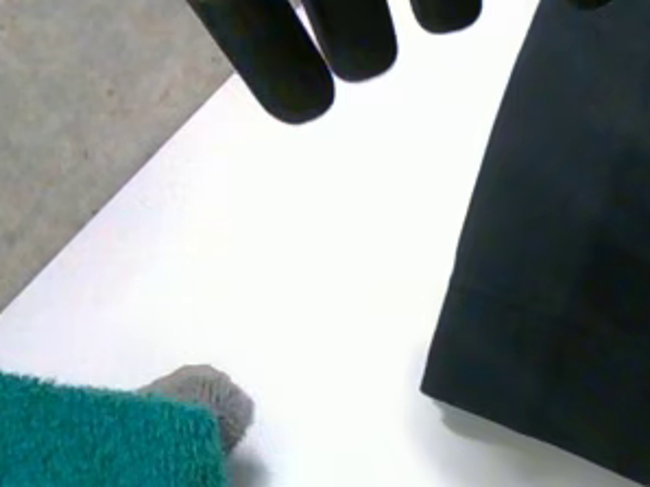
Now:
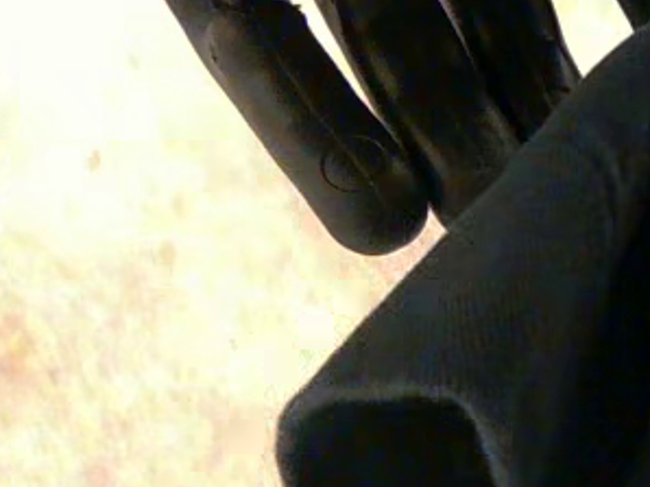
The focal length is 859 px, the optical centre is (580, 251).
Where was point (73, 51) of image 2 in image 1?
out of view
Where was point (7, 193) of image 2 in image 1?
out of view
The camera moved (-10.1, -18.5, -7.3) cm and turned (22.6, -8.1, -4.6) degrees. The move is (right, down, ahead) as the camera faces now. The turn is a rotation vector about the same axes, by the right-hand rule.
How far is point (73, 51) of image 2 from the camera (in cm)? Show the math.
Same point in image 1: out of view, so can't triangulate
Estimated depth ≈ 60.1 cm
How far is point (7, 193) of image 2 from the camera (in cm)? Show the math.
Same point in image 1: out of view, so can't triangulate
Estimated depth ≈ 58.9 cm
